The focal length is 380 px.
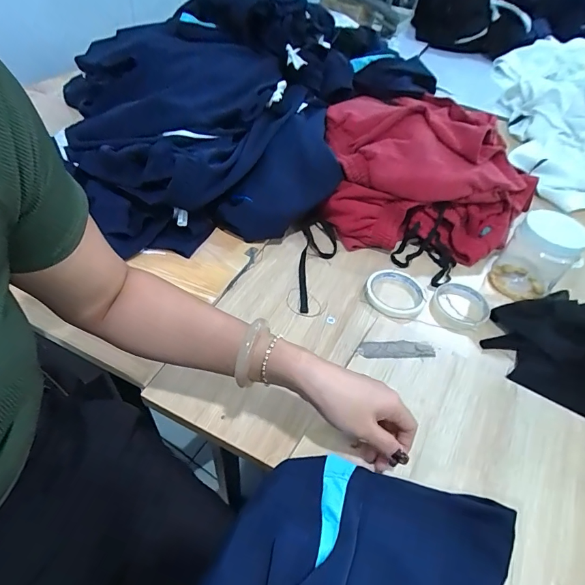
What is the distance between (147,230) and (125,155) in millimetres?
122

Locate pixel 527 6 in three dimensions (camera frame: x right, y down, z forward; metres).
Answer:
(0.943, -1.149, 1.538)

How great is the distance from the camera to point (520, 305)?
1.981ft

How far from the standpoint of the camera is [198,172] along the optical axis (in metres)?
0.603

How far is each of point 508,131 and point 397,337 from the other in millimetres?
951

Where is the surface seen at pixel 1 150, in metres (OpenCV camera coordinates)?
(-0.156, -0.076, 0.206)

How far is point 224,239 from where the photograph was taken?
66.0 centimetres

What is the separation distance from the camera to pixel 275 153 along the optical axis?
2.283ft

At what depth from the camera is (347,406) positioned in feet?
1.102

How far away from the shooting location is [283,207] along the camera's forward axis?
681 millimetres

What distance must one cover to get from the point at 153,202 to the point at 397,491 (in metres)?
0.522

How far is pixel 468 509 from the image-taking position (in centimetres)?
34.6

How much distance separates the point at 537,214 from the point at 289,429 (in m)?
0.494

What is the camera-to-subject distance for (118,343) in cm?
38.7

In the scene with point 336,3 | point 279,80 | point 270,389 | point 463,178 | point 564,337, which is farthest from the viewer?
point 336,3

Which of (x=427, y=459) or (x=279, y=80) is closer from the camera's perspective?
(x=427, y=459)

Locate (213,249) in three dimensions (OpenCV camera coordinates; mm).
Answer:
(-131, -71, 635)

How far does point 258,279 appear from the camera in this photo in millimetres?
602

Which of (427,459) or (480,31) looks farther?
(480,31)

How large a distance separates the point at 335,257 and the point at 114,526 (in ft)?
1.566

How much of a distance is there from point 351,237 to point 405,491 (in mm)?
424

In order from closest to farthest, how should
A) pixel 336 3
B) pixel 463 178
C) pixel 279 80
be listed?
1. pixel 463 178
2. pixel 279 80
3. pixel 336 3

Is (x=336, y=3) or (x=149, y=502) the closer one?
(x=149, y=502)
